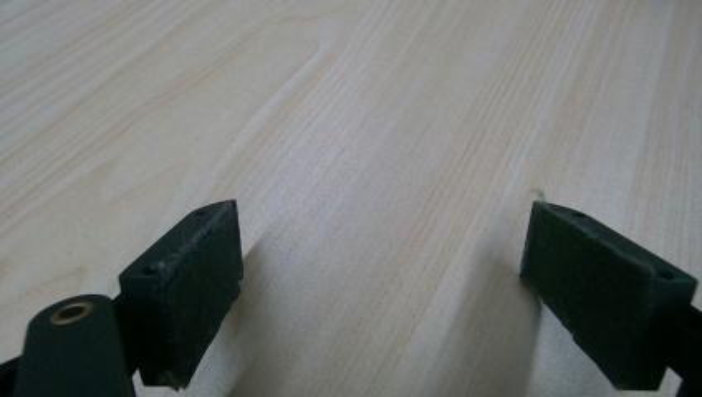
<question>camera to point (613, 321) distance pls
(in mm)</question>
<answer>66 mm</answer>
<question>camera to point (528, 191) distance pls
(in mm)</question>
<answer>116 mm</answer>
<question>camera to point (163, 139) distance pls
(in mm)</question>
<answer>125 mm</answer>
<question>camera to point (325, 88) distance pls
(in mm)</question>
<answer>136 mm</answer>
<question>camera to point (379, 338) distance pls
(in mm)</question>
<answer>95 mm</answer>
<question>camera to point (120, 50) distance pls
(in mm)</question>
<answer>146 mm</answer>
